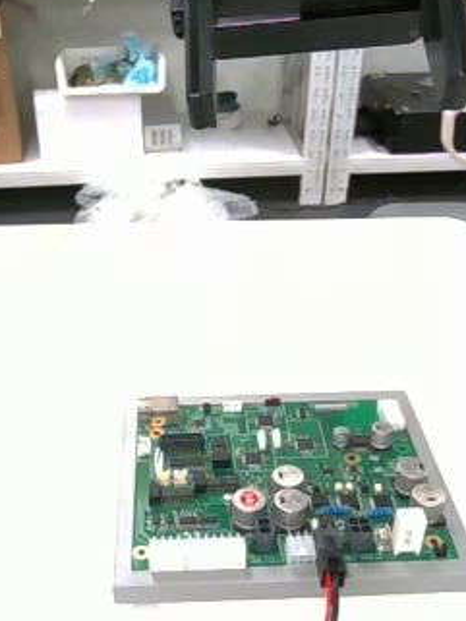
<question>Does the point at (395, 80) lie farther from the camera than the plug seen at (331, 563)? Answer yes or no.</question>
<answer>Yes</answer>
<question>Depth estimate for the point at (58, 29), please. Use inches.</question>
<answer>Close to 100.4in.</answer>
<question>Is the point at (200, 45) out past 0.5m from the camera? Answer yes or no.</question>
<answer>No</answer>
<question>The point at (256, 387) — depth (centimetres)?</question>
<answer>77.9cm or so.</answer>
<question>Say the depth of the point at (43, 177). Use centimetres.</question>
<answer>The point at (43, 177) sits about 250.6cm away.</answer>
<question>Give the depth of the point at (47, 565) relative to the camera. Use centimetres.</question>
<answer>I'd say 57.3cm.</answer>
